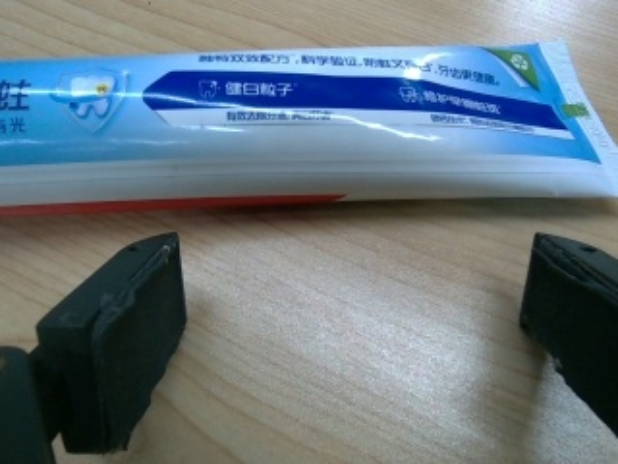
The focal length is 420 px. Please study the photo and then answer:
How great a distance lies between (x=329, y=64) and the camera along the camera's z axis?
4.15 inches

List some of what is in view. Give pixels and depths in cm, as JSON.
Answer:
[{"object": "blue-and-white toothpaste tube", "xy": [257, 126], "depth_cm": 9.8}]

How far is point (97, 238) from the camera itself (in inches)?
4.54

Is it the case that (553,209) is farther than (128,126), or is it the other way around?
(553,209)

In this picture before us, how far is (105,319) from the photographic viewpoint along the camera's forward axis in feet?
0.202

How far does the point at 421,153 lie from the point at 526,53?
2.29 inches

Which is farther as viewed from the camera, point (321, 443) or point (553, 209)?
point (553, 209)

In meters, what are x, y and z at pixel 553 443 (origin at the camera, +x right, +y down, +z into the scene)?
(0.053, 0.046, 0.090)

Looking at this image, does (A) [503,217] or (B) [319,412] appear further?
(A) [503,217]

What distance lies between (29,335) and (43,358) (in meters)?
0.054

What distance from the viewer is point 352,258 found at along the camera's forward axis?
111mm

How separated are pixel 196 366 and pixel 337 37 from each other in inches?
4.76

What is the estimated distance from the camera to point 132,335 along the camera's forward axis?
6.8 centimetres

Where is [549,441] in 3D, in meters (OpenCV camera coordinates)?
(0.052, 0.046, 0.090)

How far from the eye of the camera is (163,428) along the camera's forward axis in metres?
0.093

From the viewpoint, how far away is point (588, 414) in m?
0.092

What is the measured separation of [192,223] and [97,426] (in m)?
0.064

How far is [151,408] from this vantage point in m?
0.095
